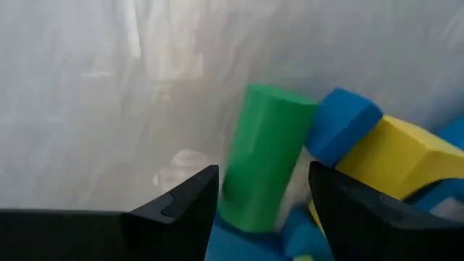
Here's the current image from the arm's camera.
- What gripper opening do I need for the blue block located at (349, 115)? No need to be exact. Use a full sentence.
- The width of the blue block located at (349, 115) is 3 cm.
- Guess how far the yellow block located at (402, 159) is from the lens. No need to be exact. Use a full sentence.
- Looking through the camera, the yellow block located at (402, 159) is about 9 cm away.
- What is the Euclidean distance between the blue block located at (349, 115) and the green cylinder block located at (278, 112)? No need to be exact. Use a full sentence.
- Measured point to point, the blue block located at (349, 115) and the green cylinder block located at (278, 112) are 3 cm apart.
